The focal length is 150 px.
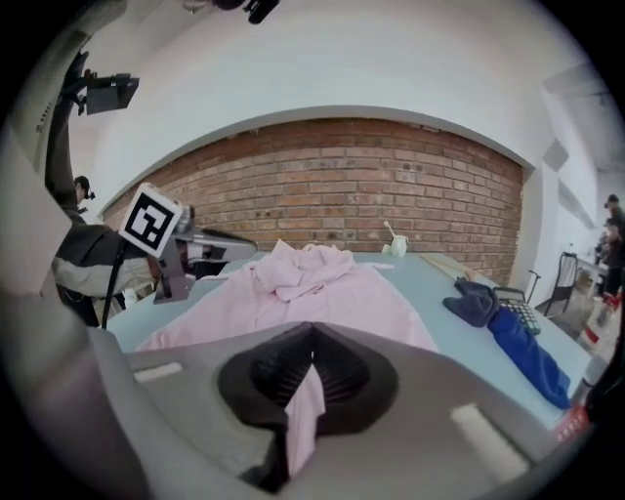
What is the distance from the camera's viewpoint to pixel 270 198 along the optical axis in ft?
2.432

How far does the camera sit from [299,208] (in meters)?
0.735

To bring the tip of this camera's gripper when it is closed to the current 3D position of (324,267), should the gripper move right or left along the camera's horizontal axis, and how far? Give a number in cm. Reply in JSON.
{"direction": "right", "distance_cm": 4.4}

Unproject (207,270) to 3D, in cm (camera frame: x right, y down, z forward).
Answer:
(-16.7, 3.4, 20.1)

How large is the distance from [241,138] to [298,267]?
2.593 ft

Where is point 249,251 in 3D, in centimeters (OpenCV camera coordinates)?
(-10.2, 0.3, 22.2)

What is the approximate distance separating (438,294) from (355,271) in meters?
0.259

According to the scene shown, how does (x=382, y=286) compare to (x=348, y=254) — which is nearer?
(x=382, y=286)

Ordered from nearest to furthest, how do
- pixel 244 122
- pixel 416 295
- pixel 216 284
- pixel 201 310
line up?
1. pixel 201 310
2. pixel 416 295
3. pixel 216 284
4. pixel 244 122

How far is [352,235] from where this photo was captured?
2.414ft

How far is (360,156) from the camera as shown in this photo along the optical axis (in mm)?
630

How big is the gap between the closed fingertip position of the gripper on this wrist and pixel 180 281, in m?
0.189

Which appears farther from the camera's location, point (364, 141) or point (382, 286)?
point (364, 141)

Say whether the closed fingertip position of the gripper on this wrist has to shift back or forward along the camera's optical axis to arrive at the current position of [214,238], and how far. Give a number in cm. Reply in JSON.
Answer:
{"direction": "forward", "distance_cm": 7.4}

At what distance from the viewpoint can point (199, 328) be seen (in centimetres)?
23.3

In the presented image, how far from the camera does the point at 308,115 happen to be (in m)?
0.541

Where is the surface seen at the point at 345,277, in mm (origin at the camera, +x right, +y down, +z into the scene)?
(97, 87, 440)

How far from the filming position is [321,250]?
660mm

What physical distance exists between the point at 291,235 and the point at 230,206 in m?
0.409

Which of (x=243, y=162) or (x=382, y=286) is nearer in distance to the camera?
(x=382, y=286)

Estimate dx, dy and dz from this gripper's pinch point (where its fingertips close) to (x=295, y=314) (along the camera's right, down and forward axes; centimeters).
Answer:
(-3.1, 8.5, 18.6)

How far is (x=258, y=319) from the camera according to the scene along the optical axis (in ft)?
0.924

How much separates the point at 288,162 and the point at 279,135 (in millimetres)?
165

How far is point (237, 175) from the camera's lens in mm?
728

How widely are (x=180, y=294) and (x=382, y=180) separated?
0.826m

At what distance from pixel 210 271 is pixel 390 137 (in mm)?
891

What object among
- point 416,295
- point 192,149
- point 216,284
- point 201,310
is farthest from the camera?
point 192,149
